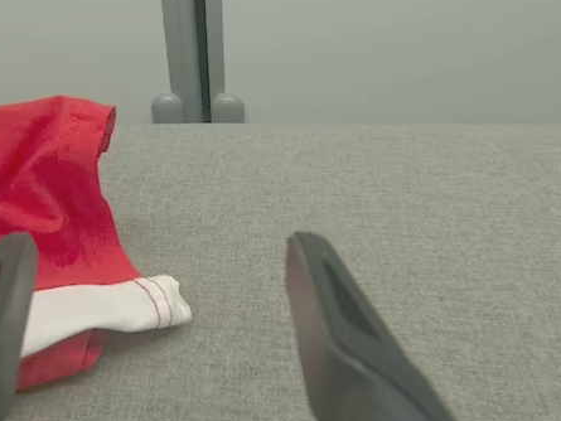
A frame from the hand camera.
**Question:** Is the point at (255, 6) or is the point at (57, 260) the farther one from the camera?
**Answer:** point at (255, 6)

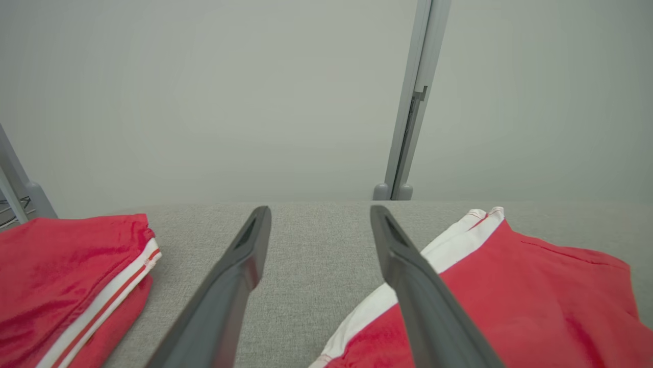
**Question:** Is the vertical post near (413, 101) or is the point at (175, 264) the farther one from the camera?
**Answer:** vertical post near (413, 101)

